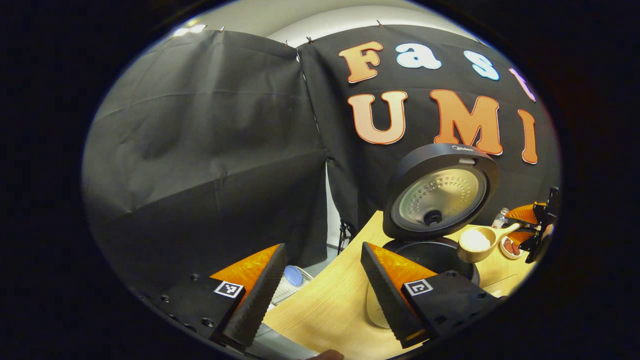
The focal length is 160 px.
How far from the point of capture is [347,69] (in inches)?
31.04

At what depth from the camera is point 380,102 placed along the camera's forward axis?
736mm

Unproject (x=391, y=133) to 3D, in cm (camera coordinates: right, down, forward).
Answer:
(37.6, -28.1, 75.2)

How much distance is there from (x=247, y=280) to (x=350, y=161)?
103.8 cm

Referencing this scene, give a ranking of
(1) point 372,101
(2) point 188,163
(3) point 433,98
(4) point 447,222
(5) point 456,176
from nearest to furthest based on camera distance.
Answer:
(5) point 456,176, (4) point 447,222, (2) point 188,163, (3) point 433,98, (1) point 372,101

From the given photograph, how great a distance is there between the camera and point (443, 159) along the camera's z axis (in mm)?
174

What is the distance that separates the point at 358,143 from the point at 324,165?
11.61 inches

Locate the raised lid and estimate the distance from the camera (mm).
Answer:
[440, 196], 239 mm

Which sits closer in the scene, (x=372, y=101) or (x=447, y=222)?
(x=447, y=222)

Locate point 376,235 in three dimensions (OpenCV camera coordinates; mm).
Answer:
(239, 266, 613)

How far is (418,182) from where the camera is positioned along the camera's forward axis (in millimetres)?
226

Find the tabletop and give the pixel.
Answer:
(324, 310)

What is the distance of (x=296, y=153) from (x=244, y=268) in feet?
2.666

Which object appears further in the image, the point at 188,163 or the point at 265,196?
the point at 265,196

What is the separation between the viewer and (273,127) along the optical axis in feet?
2.398

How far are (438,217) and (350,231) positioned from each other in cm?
105.1

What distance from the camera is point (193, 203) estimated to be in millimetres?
415

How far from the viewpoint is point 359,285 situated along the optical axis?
0.362 m

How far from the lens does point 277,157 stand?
749 mm
